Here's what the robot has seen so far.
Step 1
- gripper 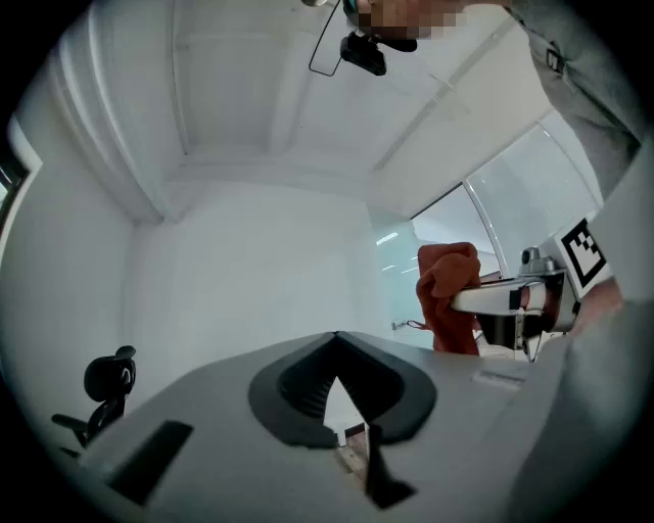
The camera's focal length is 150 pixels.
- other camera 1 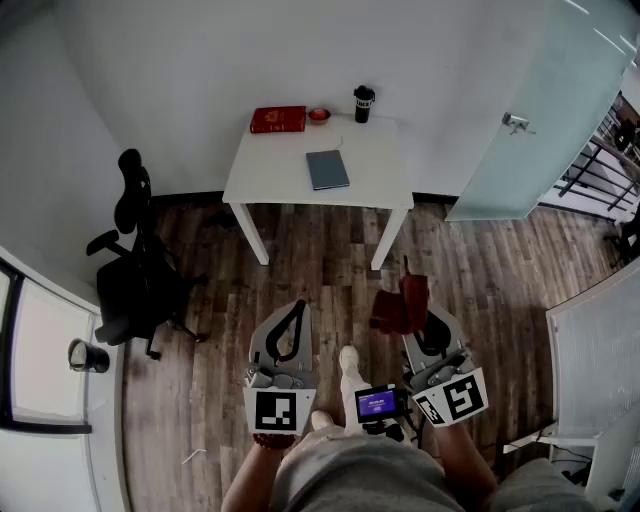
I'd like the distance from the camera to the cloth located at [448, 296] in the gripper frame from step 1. 0.4 ft
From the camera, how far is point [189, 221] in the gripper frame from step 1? 3.6 ft
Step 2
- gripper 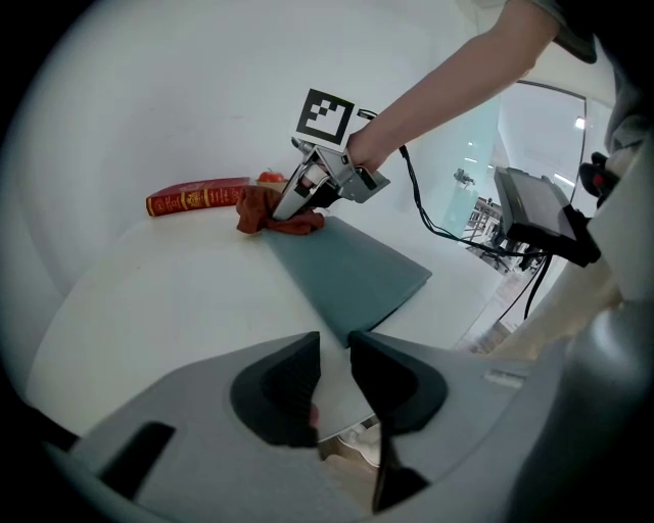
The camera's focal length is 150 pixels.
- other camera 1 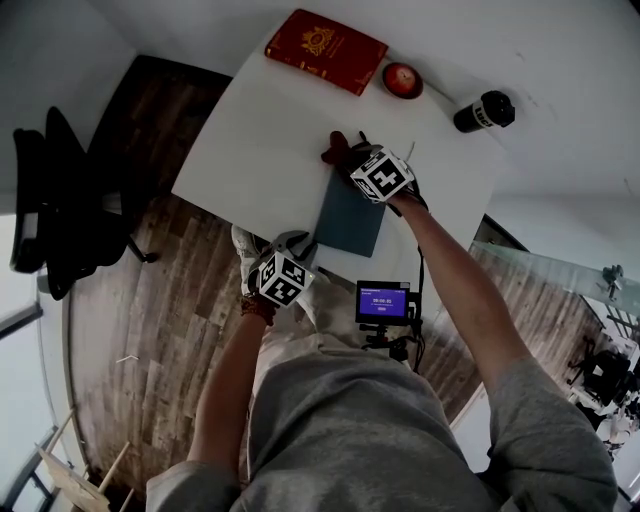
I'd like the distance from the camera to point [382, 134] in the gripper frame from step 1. 6.0 ft
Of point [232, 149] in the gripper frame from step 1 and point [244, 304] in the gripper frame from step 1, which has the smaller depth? point [244, 304] in the gripper frame from step 1
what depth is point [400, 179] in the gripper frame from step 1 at 7.3 ft
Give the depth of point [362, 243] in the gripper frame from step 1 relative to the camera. 5.4 ft
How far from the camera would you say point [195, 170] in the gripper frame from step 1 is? 4.2 ft
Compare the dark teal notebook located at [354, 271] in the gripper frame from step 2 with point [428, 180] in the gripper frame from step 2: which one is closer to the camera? the dark teal notebook located at [354, 271] in the gripper frame from step 2
